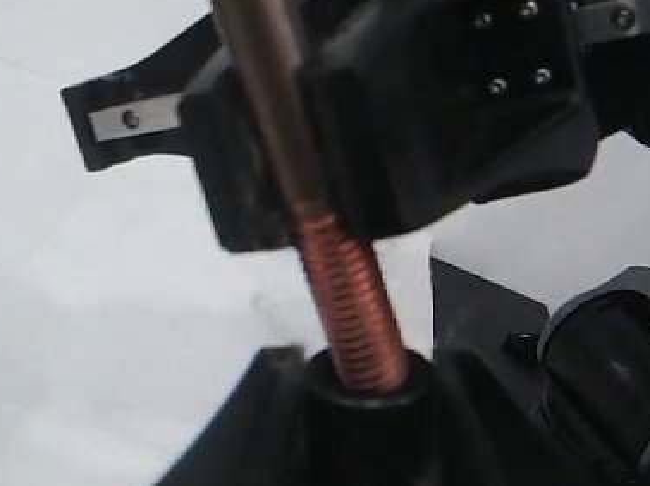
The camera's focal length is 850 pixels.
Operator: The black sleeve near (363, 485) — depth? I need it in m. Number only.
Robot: 0.103
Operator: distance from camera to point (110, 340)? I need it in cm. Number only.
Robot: 51.8
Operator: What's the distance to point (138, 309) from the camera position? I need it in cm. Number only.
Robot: 55.1
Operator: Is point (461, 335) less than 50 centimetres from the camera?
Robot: nope
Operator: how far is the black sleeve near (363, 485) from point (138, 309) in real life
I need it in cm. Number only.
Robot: 46.4
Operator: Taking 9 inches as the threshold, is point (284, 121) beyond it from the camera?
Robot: nope
